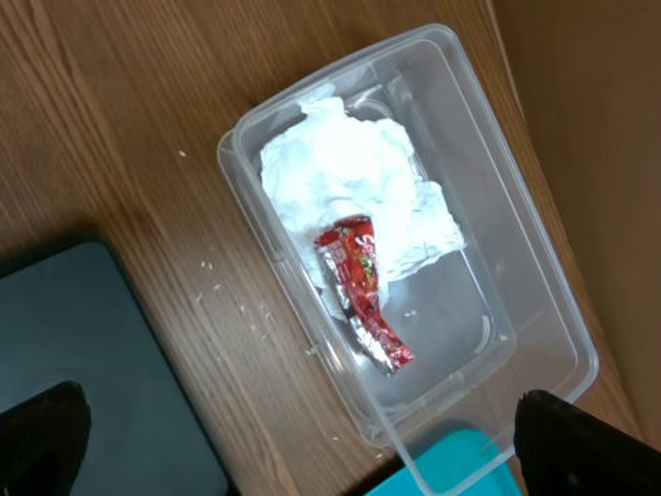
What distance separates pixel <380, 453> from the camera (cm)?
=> 43.5
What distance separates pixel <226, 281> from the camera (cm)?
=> 38.1
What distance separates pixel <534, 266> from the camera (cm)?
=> 38.3
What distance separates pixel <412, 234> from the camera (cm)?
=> 41.2
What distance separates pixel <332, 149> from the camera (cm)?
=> 38.3
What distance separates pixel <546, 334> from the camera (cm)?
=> 41.3
